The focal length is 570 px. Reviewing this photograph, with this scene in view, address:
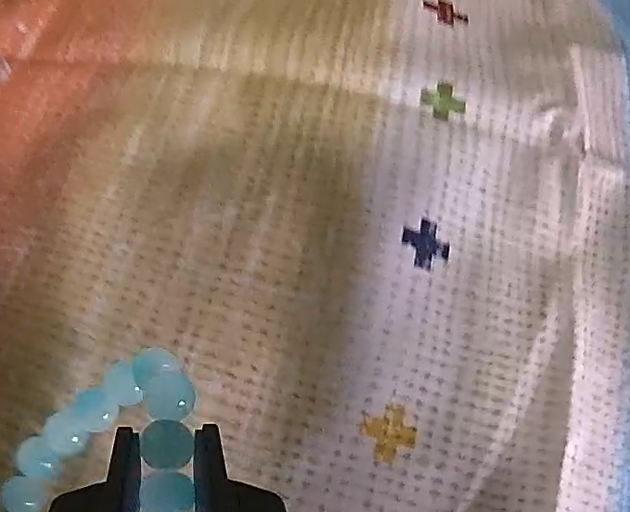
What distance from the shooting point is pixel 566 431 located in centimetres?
15.1

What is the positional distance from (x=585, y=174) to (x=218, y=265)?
135mm

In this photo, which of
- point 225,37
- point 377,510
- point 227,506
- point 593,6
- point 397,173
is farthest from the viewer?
point 593,6

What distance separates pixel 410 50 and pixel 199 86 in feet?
0.270

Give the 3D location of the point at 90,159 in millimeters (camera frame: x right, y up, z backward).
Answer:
(-74, 34, -180)

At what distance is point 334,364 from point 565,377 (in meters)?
0.072

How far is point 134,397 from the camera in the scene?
130 mm

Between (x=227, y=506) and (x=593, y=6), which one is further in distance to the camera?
(x=593, y=6)

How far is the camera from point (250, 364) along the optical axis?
152 mm

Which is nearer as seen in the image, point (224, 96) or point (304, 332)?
point (304, 332)

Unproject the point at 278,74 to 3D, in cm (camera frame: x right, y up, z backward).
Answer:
(-1.1, 6.6, -20.1)

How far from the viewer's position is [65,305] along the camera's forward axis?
15.4 cm

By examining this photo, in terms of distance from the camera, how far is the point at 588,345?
16.4 centimetres

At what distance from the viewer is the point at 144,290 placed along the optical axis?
15.9 cm

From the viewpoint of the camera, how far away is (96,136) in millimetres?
185

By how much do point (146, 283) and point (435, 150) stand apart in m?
0.104

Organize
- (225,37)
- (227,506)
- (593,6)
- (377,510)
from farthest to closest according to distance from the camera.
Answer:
1. (593,6)
2. (225,37)
3. (377,510)
4. (227,506)

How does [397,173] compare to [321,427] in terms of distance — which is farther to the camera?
[397,173]

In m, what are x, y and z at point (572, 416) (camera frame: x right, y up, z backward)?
(0.079, -0.044, -0.154)

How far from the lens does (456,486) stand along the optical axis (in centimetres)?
14.2

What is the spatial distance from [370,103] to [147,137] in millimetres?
78

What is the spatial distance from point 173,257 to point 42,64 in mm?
109

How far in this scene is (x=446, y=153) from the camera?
18.9 cm
